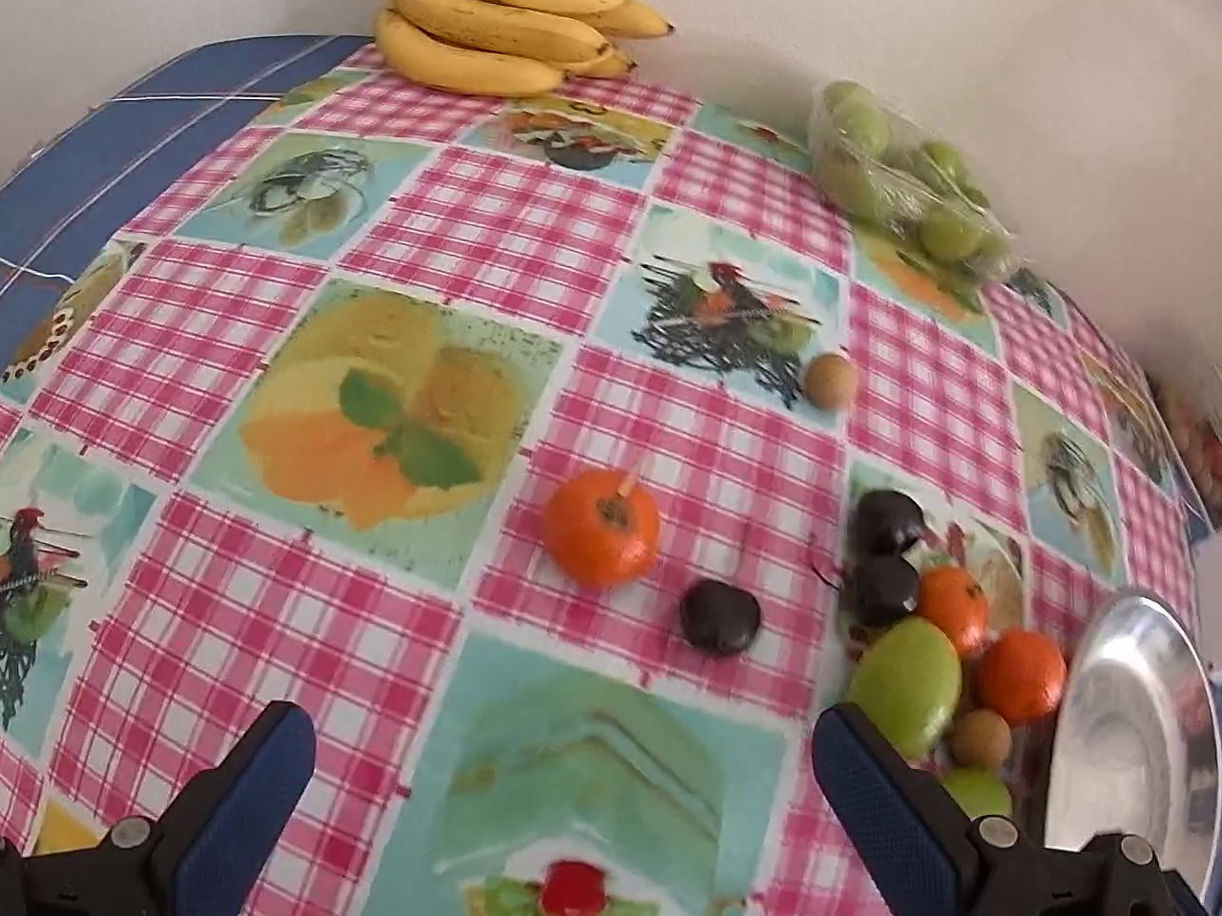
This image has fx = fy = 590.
(1) Measuring x from the photo's centre, increasing to the left, is the small tan fruit at pixel (832, 381)'s horizontal error positive or negative?
Solution: Negative.
(2) Scanning the photo from top to bottom, which of the small tan fruit at pixel (832, 381) or the dark plum would you reach first?
Solution: The small tan fruit.
